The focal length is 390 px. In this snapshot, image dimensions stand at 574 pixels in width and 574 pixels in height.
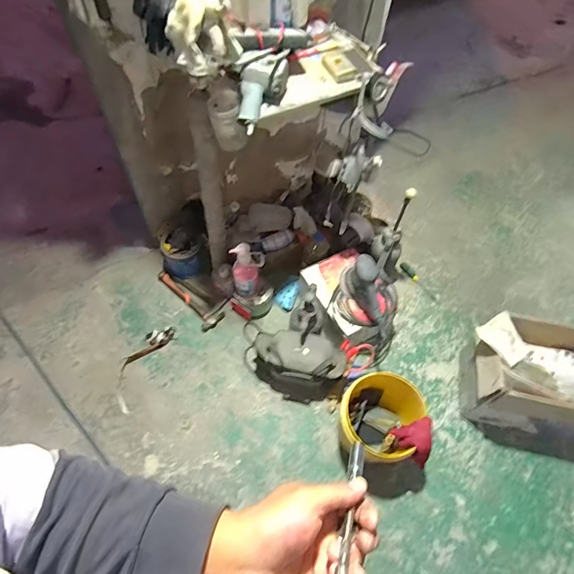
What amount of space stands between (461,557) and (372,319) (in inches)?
31.74

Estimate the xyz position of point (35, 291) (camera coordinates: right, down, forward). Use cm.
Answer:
(-104.9, 2.3, 165.4)

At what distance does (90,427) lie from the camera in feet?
4.497

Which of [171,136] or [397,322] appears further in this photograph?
[397,322]

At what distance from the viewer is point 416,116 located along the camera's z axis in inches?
102.02

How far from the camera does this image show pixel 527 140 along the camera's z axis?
7.832 ft

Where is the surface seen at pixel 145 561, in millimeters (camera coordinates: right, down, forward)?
(-110, 214, 297)

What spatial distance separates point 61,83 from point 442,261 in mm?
2326

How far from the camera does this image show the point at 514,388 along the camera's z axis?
1.216 m

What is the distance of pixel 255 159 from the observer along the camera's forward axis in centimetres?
146.2

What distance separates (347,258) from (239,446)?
79.7 centimetres

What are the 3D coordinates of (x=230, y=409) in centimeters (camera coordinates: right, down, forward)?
(-20.7, 45.0, 141.9)

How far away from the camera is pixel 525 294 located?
5.675ft

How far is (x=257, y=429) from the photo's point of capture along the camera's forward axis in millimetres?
1379

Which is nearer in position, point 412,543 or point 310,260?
point 412,543

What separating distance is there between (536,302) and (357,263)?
0.889 m

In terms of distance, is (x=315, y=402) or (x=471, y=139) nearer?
(x=315, y=402)

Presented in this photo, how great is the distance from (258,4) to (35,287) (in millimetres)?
1374

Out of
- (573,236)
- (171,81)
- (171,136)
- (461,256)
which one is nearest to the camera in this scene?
(171,81)

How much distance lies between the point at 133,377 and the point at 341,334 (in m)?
0.793

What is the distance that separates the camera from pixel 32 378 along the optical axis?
4.780 feet

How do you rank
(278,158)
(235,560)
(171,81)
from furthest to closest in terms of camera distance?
1. (278,158)
2. (171,81)
3. (235,560)

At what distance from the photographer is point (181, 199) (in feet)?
5.288
